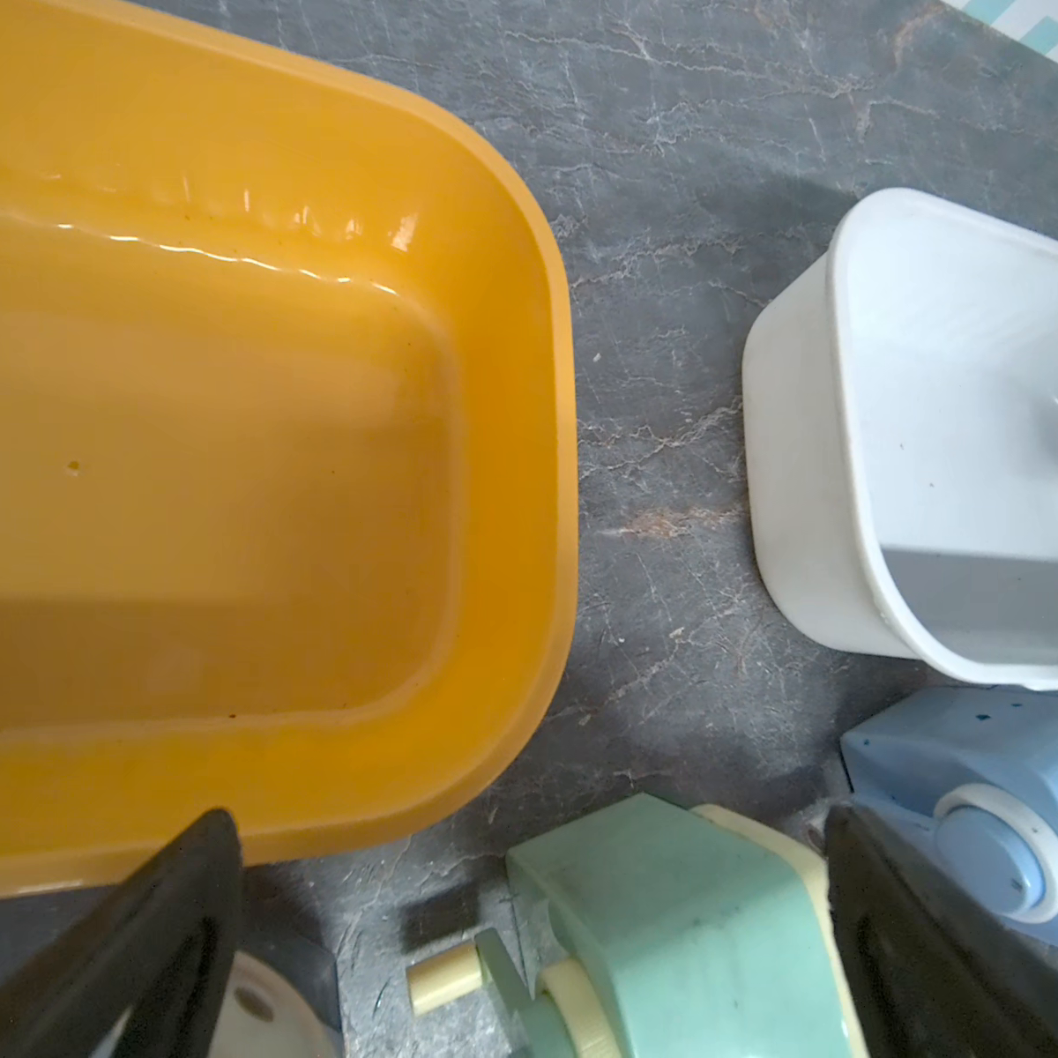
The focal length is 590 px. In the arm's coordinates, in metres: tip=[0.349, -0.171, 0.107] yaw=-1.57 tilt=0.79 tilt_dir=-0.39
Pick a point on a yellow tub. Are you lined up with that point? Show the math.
Yellow tub: pixel (127, 424)
Going straight down, the gripper lands at: (469, 805)
Error right in the image ≈ -0.086 m
Error up in the image ≈ 0.090 m
Image right, in the arm's axes = (cos(yaw), sin(yaw)) = (cos(-1.57), sin(-1.57)) = (0.001, -1.000)
Image up, in the arm's axes = (-sin(yaw), cos(yaw)) = (1.000, 0.001)
Move = error right * image right + error up * image up = -0.086 * (0.001, -1.000) + 0.090 * (1.000, 0.001) = (0.090, 0.086) m
Target = tip + move = (0.349, -0.171) + (0.090, 0.086) = (0.439, -0.085) m
Length of the move = sqrt(0.090^2 + 0.086^2) = 0.124 m
Lined up (within 0.02 m)? 0.124 >= 0.02, so no
